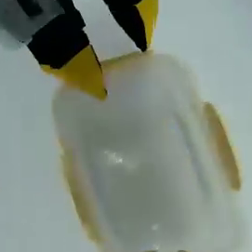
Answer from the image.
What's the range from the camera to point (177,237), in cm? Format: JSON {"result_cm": 17.2}
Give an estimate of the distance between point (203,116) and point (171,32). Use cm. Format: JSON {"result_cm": 12.1}
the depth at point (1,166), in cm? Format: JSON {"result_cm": 20.1}
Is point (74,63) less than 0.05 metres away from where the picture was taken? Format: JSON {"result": false}
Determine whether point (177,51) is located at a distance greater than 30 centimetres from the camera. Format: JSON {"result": false}
